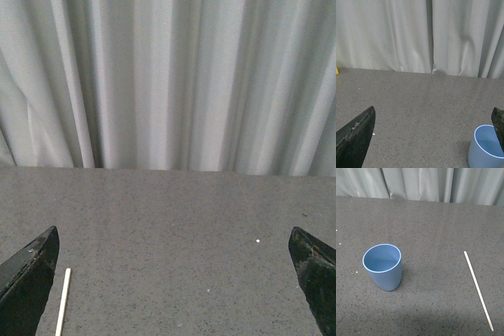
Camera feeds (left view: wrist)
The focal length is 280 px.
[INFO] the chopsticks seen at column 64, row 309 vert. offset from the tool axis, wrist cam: Down 280mm.
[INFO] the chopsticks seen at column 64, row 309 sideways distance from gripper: Left 120mm.
